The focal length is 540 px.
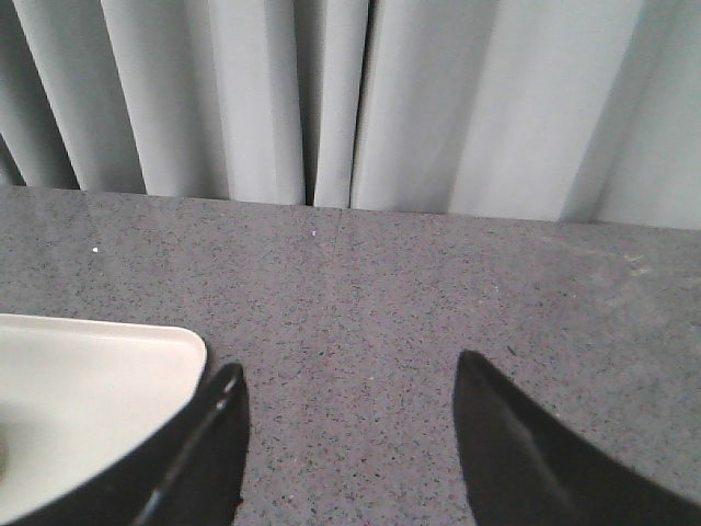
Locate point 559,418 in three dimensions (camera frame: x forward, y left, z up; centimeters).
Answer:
(41.6, -16.2, -12.8)

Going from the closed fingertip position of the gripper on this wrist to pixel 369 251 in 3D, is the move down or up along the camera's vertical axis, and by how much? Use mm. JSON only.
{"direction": "up", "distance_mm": 31}

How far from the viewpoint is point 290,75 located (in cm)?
52.9

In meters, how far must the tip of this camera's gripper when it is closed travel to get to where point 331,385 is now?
0.33

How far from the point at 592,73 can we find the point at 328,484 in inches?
16.74

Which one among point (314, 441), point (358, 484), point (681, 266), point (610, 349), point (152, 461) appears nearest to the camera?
point (152, 461)

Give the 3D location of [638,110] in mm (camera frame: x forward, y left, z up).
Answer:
(559, -299, 144)

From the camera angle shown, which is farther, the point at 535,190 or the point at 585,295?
the point at 535,190

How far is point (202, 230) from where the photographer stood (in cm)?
58.3

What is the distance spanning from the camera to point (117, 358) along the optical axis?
447 mm

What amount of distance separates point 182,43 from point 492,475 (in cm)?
55.1

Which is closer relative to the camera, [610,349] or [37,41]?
[610,349]

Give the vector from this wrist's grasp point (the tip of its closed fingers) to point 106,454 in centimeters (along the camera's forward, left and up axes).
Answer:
(26.9, 17.3, -11.2)

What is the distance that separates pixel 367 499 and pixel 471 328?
18.0 centimetres

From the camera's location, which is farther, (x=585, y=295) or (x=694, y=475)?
(x=585, y=295)

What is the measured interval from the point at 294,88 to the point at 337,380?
290 mm

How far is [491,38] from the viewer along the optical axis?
525mm

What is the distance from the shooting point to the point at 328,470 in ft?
1.25

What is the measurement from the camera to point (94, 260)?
0.55m

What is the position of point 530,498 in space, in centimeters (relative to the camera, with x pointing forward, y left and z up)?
(7.2, -2.4, -3.3)

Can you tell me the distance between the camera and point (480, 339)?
0.47 m

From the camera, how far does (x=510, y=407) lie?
0.290ft

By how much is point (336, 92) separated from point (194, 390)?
0.996ft

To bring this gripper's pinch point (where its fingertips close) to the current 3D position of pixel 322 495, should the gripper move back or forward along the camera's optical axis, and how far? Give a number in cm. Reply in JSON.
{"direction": "forward", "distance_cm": 25.1}

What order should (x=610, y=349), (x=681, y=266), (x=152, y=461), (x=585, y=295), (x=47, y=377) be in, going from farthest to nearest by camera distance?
(x=681, y=266) → (x=585, y=295) → (x=610, y=349) → (x=47, y=377) → (x=152, y=461)

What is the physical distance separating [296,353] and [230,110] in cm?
27.1

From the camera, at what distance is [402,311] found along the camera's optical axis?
1.627 ft
